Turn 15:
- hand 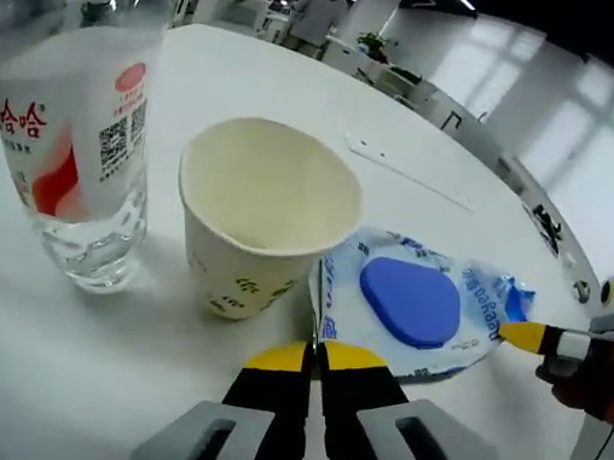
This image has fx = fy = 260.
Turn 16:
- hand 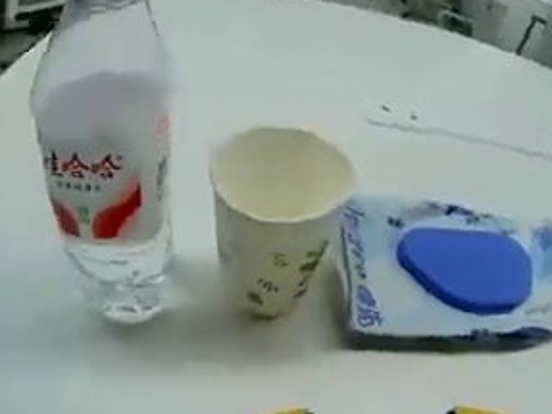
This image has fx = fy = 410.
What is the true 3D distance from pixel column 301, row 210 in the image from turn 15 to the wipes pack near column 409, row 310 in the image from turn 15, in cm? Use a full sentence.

The Euclidean distance from pixel column 301, row 210 in the image from turn 15 to the wipes pack near column 409, row 310 in the image from turn 15 measures 10.5 cm.

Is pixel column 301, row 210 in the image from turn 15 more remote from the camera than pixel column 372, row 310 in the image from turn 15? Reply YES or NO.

NO.

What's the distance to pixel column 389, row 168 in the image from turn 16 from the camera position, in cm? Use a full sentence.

The range from the camera to pixel column 389, row 168 in the image from turn 16 is 35.7 cm.

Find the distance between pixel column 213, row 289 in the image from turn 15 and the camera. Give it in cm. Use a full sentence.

The distance between the lens and pixel column 213, row 289 in the image from turn 15 is 9.4 cm.

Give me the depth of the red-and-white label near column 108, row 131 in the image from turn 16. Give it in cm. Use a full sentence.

The distance between the lens and the red-and-white label near column 108, row 131 in the image from turn 16 is 13.4 cm.

